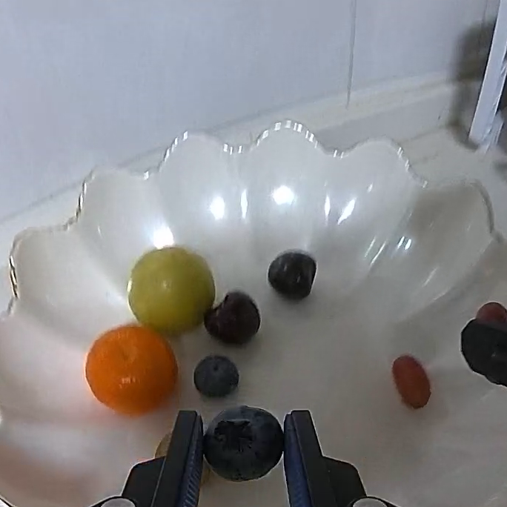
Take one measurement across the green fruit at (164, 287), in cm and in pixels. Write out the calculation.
Physical size ~ 4.7 cm
Edges: (130, 270), (209, 309)
Size in pixels = sqrt((209 - 130)**2 + (309 - 270)**2) = 88 px
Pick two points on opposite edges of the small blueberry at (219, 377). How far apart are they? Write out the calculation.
Physical size ~ 2.3 cm
Edges: (194, 373), (238, 380)
Size in pixels = sqrt((238 - 194)**2 + (380 - 373)**2) = 45 px
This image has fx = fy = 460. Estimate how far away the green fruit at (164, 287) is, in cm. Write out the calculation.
Depth = focal length * physical size / size in pixels = 460 * 4.7 / 88 = 24.6 cm
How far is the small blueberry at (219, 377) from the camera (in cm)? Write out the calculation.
Depth = focal length * physical size / size in pixels = 460 * 2.3 / 45 = 23.5 cm
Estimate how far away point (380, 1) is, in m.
0.28
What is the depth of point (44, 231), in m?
0.23
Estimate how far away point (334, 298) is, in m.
0.27
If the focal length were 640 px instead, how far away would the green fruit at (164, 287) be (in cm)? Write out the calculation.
Depth = focal length * physical size / size in pixels = 640 * 4.7 / 88 = 34.2 cm
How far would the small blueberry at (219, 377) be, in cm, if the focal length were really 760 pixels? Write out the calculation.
Depth = focal length * physical size / size in pixels = 760 * 2.3 / 45 = 38.8 cm
